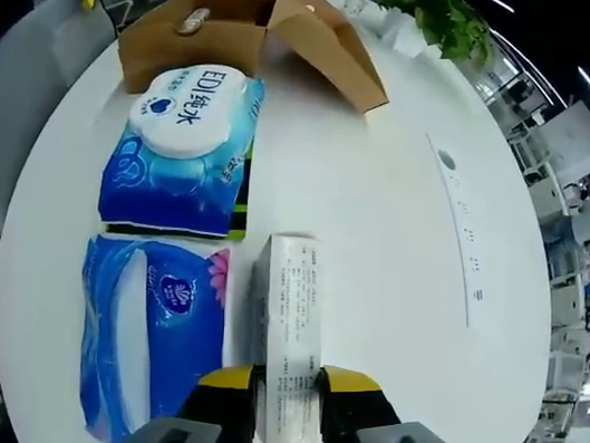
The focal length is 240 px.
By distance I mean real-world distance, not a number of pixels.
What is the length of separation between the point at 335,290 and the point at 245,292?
7.2cm

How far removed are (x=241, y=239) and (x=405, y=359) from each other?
0.186 m

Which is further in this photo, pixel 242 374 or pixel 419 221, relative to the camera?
pixel 419 221

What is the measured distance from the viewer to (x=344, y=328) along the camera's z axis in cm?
17.3

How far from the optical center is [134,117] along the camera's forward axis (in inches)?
4.53

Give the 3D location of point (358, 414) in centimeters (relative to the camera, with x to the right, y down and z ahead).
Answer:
(2.2, 6.2, 5.6)

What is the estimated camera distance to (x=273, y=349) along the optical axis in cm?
9.5

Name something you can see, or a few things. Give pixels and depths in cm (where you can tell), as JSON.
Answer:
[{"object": "box", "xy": [255, 27]}, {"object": "white oblong pack", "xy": [287, 326], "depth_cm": 10.2}]

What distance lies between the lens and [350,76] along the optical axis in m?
0.212

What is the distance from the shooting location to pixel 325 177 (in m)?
0.222

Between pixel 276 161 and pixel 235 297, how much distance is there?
12.6cm

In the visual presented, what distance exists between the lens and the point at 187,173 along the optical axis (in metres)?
0.122

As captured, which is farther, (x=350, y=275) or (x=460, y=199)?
(x=460, y=199)

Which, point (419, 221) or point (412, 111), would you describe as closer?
point (419, 221)

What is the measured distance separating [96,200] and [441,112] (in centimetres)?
58.0

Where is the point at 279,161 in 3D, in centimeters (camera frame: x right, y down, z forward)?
(-1.4, -5.6, 21.5)

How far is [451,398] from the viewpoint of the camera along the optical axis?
17.3 cm

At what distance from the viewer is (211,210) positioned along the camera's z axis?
137 millimetres
